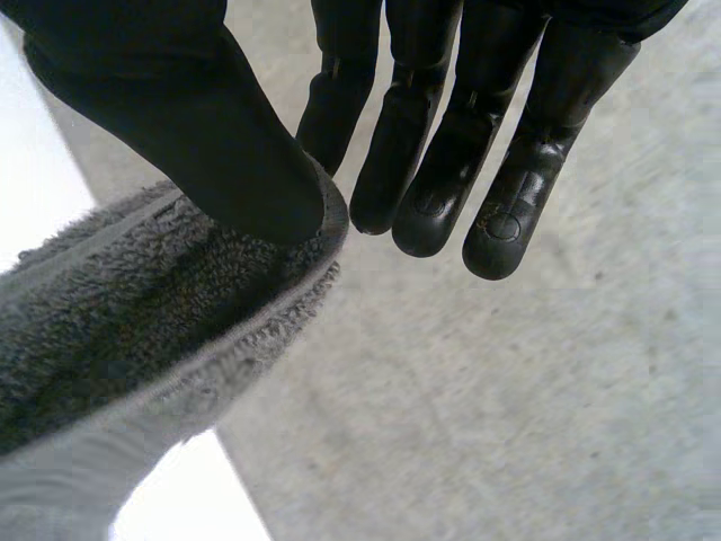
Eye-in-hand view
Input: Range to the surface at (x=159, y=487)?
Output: It's roughly 533 millimetres from the lens.
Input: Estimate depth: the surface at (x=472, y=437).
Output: Depth: 625 millimetres.
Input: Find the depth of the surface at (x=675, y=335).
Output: Around 603 millimetres.
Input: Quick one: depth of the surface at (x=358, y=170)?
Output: Roughly 655 millimetres from the viewpoint.
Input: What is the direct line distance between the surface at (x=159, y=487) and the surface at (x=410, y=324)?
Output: Straight line: 382 millimetres.
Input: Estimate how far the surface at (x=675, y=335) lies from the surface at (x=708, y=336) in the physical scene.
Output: Somewhere around 42 millimetres.
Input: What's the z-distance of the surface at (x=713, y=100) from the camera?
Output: I'd say 608 millimetres.
